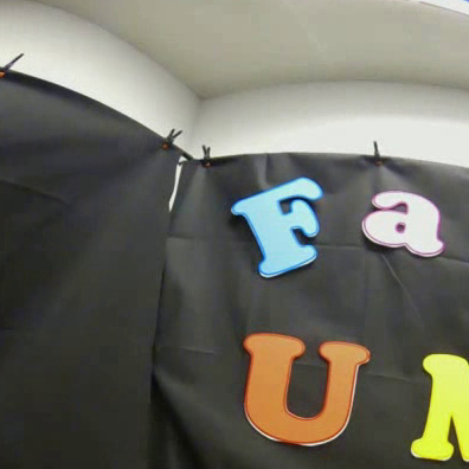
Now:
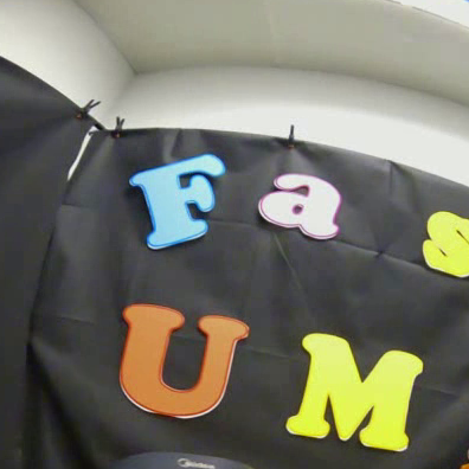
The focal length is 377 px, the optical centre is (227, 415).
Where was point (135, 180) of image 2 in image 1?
[237, 209]
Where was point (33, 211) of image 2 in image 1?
[141, 245]
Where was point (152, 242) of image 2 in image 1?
[264, 270]
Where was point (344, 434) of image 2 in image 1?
[467, 454]
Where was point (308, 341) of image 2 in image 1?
[428, 362]
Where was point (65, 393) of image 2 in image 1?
[192, 422]
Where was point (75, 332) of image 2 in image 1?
[197, 363]
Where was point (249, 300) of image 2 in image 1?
[366, 323]
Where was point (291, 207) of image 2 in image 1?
[394, 226]
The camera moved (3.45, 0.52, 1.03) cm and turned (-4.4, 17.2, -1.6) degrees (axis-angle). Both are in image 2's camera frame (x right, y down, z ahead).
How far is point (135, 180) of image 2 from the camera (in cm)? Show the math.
Match in image 1: (237, 209)
Lens distortion: too large to triangulate
Depth by eye ≈ 86.0 cm
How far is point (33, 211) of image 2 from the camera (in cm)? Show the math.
Match in image 1: (141, 245)
Lens distortion: too large to triangulate
Depth by eye ≈ 74.0 cm
